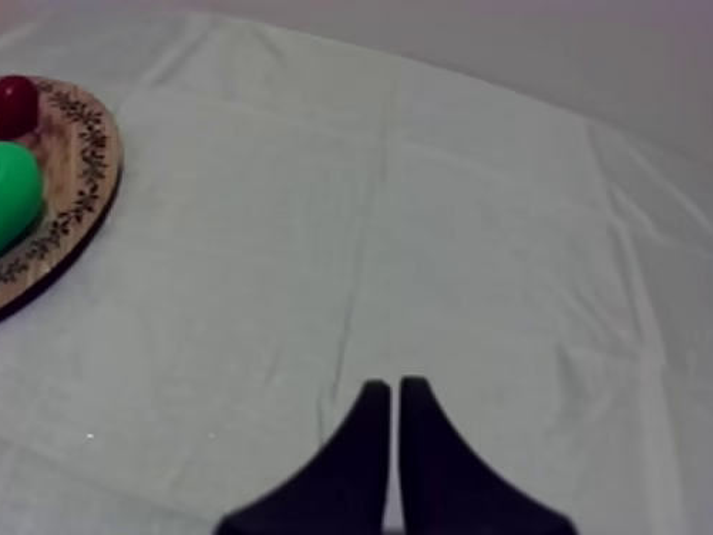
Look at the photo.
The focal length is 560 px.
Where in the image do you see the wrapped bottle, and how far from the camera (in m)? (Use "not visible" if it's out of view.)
not visible
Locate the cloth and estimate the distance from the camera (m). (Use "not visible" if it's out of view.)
(493, 256), 0.398 meters
